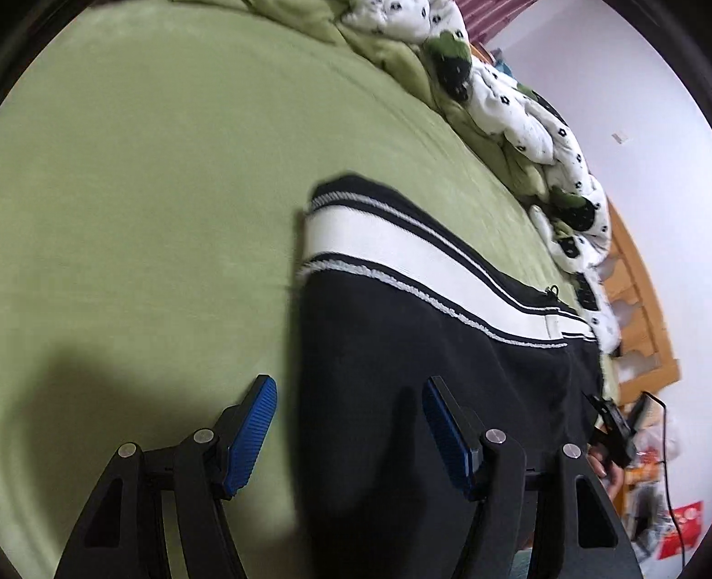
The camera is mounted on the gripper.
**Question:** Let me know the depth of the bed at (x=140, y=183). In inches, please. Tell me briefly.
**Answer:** The bed at (x=140, y=183) is at a depth of 4.2 in.

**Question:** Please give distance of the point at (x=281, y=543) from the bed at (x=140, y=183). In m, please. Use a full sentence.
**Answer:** distance from the point at (x=281, y=543) to the bed at (x=140, y=183) is roughly 0.182 m

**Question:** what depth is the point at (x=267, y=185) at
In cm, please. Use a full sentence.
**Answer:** The point at (x=267, y=185) appears at a camera distance of 15.7 cm.

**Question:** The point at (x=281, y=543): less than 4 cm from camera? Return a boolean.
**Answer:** False

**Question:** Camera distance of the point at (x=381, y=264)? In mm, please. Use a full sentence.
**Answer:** The range from the camera to the point at (x=381, y=264) is 148 mm.

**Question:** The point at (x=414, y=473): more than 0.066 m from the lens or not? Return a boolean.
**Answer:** True

